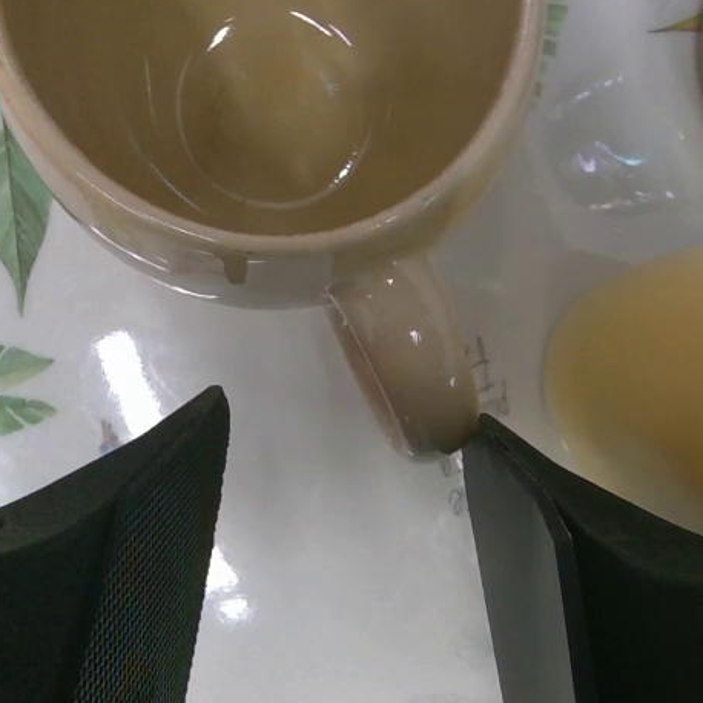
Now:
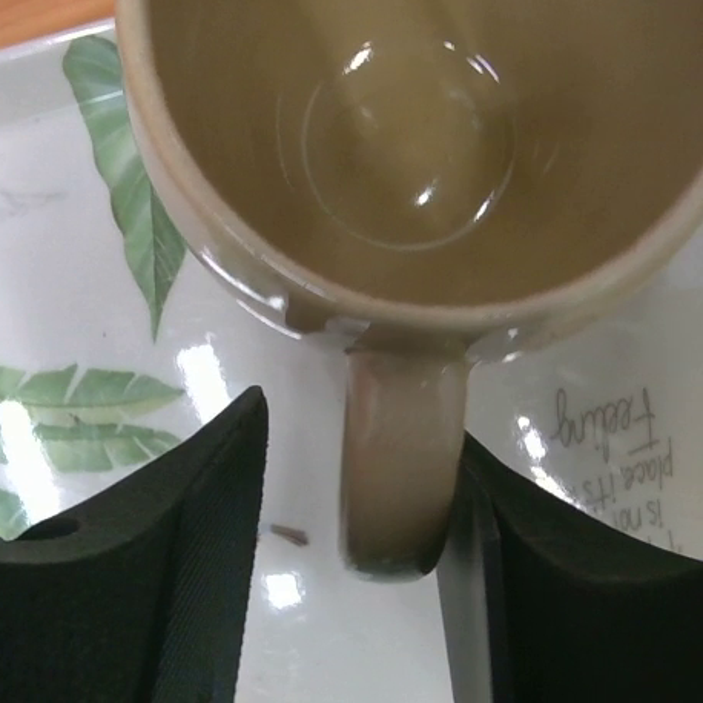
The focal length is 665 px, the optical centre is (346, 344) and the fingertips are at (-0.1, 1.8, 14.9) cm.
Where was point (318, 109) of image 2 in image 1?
[188, 86]
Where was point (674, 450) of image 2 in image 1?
[508, 392]
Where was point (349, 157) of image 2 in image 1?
[225, 127]
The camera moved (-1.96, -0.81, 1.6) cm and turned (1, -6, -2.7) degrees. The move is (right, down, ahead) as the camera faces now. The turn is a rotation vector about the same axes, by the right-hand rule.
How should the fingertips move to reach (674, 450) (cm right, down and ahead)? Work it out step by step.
Same point in image 1: (508, 392)
Lens distortion: small
Without the rotation = (508, 392) rotated by (-1, 6, 2.7) degrees = (581, 415)
Disparity in x = 581 - 674 = -93 px
Pixels from centre = 581 - 346 = 235 px
Depth = (focal length × move right - pixels from centre × move ahead) / disparity = (665 × (-1.96) - 235 × 1.6) / (-93) = (-1303.4 - 376) / (-93) = -1679.4 / (-93) = 18.1 cm
Right of the camera = (x - centre x) × depth / focal length = (674 - 346) × 18.1 / 665 = 8.9 cm
Down from the camera = (y - centre y) × depth / focal length = (450 - 344) × 18.1 / 665 = 2.9 cm
From the fingertips = (right, down, depth) - fingertips = (8.9, 2.9, 18.1) - (-0.1, 1.8, 14.9) = (9.0, 1.1, 3.2) cm
Between the fingers? no
